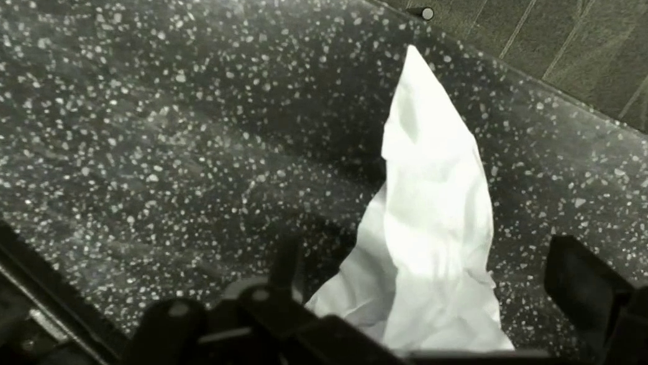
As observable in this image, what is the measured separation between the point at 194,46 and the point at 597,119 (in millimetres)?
151

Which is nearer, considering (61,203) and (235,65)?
(235,65)

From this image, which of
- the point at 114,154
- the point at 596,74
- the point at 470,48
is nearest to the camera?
the point at 470,48

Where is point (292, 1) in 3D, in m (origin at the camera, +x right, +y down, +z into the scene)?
(-0.011, -0.063, 0.161)

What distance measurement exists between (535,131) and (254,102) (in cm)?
10.7

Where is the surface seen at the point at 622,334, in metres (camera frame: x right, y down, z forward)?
(0.058, 0.030, 0.087)

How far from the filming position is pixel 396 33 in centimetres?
16.2

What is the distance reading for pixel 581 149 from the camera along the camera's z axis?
170 mm

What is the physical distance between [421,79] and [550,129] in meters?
0.05

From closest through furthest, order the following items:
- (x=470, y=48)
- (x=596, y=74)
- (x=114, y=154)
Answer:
(x=470, y=48)
(x=114, y=154)
(x=596, y=74)

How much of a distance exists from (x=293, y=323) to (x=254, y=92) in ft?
0.33

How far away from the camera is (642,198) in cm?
17.5

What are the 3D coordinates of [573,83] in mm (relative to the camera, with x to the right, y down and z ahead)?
(553, -219, 992)

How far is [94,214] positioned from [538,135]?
0.18 metres

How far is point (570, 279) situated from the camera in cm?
13.5

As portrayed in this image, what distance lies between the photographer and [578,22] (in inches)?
37.22

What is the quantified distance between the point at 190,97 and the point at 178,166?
0.095ft

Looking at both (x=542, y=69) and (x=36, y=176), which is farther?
(x=542, y=69)

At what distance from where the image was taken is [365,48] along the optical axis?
0.539 ft

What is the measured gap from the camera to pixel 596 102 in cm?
100.2

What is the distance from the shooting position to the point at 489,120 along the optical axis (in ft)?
0.56

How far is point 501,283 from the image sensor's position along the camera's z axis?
0.19 metres

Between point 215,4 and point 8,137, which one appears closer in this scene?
point 215,4
